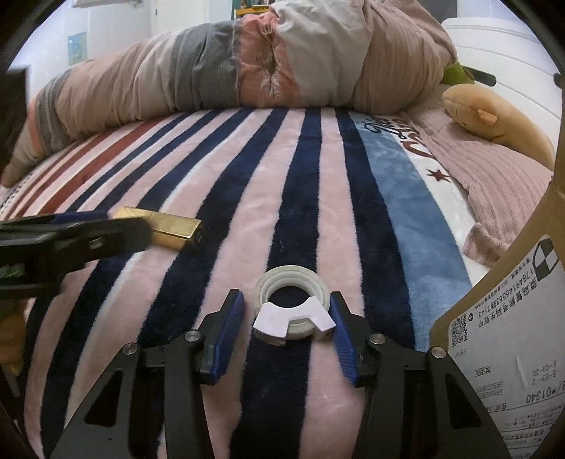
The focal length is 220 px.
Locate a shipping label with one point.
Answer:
(509,339)

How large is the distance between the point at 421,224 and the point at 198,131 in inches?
13.71

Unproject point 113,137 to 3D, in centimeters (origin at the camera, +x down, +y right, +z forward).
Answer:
(-23.7, -38.7, 34.2)

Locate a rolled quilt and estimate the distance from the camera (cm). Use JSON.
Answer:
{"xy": [247, 64], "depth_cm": 31.8}

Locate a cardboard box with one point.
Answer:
[530, 268]

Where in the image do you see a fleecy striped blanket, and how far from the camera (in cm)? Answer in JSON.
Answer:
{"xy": [247, 198], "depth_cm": 18.2}

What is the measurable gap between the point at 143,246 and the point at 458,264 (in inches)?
8.63

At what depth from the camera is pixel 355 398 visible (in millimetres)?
82

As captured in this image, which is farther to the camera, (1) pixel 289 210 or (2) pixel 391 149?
(2) pixel 391 149

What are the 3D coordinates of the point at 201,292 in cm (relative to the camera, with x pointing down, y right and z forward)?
(3.1, -4.9, 12.2)

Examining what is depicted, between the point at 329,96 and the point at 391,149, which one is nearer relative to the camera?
the point at 391,149

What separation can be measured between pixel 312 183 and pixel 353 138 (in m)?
0.155

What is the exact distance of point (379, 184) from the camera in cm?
20.4

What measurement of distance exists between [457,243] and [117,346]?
0.878 feet

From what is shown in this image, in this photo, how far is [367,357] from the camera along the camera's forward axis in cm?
6.6

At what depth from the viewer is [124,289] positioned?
0.118m

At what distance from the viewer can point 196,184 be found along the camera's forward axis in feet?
0.648

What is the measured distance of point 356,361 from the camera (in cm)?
6.6

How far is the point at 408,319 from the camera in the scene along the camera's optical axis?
0.109 m

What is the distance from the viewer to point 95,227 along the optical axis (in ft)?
0.217

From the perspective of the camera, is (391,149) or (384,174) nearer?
(384,174)

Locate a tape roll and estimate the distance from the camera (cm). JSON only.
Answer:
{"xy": [291, 311], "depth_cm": 10.0}
